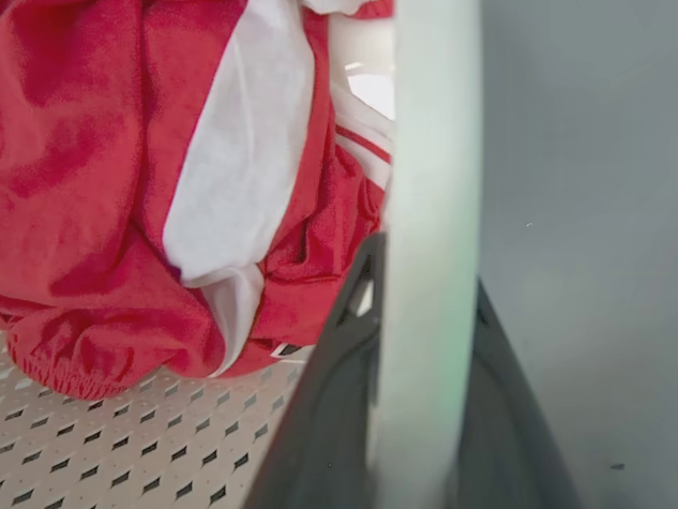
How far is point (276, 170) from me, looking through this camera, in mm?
The estimated depth of point (276, 170) from the camera is 210 millimetres.
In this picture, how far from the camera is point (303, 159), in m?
From where the picture was taken, point (303, 159) is about 0.213 metres away.
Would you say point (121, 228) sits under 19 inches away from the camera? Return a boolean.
True
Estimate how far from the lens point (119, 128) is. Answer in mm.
Point (119, 128) is at a depth of 200 millimetres.
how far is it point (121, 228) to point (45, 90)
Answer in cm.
distance from point (121, 228) to point (45, 90) is roughly 5.6 centimetres
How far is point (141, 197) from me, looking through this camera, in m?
Looking through the camera, point (141, 197) is about 0.212 metres away.
